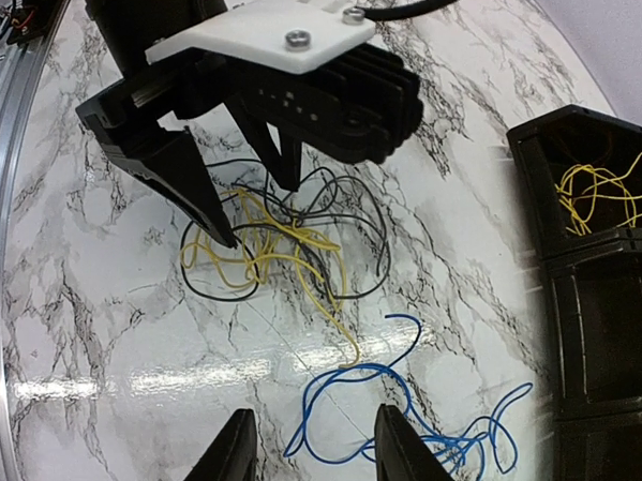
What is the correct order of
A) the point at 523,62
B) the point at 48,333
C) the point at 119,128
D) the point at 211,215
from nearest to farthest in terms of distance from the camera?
the point at 119,128
the point at 211,215
the point at 48,333
the point at 523,62

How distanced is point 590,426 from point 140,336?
319mm

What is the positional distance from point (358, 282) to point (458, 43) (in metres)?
0.310

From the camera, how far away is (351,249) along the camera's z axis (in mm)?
267

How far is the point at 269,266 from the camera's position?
25.6 cm

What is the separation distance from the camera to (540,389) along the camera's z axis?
24.3 cm

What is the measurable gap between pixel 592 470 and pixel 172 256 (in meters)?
0.347

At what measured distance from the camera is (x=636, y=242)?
207 mm

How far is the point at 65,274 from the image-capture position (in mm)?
235

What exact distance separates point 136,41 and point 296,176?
118mm

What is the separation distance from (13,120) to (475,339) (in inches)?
18.87

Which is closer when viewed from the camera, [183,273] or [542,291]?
[183,273]

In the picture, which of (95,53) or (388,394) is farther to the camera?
(95,53)

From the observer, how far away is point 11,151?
266 mm

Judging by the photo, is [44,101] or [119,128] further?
[44,101]

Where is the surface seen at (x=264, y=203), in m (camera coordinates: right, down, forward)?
(-0.042, -0.028, 0.271)

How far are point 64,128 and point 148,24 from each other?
0.780 feet

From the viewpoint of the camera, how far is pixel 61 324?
223 millimetres

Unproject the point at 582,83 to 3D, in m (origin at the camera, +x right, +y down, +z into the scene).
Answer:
(0.355, -0.212, 0.383)

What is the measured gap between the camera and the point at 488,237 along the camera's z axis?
0.926 feet

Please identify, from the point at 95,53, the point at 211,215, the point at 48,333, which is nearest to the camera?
the point at 211,215

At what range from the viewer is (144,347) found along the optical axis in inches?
8.91

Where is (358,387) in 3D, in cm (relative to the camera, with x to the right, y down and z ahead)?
(2.5, 9.8, 23.3)
